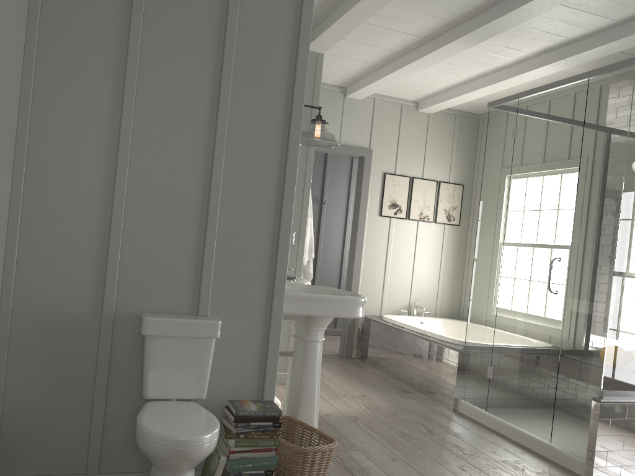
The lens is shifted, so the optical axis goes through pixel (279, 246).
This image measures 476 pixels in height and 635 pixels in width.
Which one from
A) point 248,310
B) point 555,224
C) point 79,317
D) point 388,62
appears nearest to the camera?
point 79,317

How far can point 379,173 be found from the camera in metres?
5.77

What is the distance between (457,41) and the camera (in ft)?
12.7

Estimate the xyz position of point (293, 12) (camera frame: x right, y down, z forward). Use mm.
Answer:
(64, -1068, 2495)

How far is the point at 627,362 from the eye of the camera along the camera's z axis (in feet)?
10.1

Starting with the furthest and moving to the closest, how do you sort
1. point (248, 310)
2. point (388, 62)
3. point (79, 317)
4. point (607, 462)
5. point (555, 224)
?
point (388, 62) > point (555, 224) > point (607, 462) > point (248, 310) > point (79, 317)

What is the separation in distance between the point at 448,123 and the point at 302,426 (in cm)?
426

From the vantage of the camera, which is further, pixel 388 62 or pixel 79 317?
pixel 388 62

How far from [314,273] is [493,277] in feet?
10.6

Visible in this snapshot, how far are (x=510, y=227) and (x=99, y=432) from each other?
117 inches

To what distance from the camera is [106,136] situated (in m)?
2.27

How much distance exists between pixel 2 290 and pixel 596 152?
10.6ft

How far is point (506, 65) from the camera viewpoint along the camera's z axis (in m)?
4.53

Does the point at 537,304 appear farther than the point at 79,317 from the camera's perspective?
Yes

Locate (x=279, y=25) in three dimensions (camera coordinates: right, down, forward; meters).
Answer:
(0.00, -1.00, 2.48)

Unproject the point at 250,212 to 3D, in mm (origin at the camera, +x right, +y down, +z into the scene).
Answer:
(-127, -155, 2471)

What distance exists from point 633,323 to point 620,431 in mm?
606

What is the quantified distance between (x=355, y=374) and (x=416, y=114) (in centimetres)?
283

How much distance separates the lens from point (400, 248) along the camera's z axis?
588 cm

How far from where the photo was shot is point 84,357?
2.27m

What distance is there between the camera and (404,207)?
5861mm

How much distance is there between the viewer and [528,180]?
372cm
